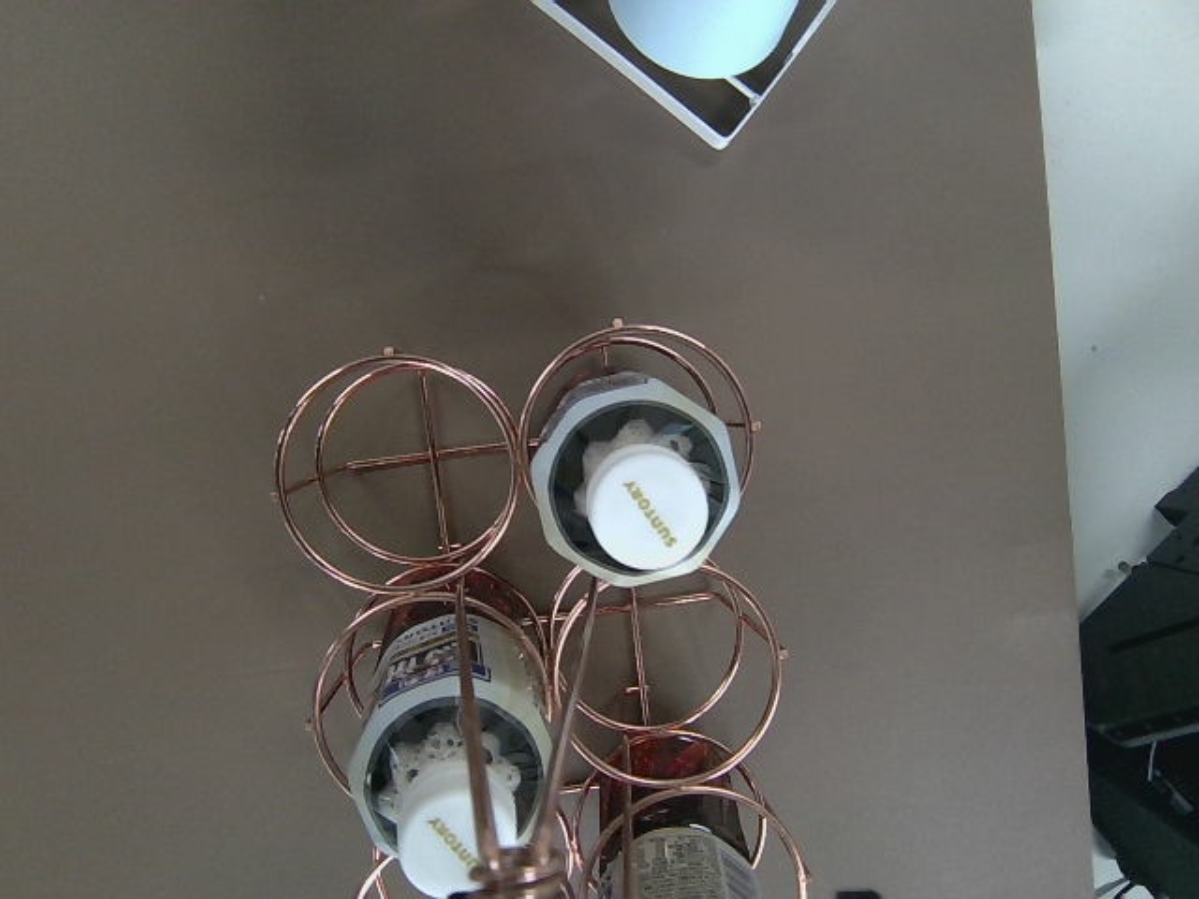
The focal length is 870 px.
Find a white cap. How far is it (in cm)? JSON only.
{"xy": [647, 497], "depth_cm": 24.1}
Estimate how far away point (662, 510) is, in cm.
24.1
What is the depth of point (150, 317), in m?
0.416
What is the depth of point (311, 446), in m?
0.425
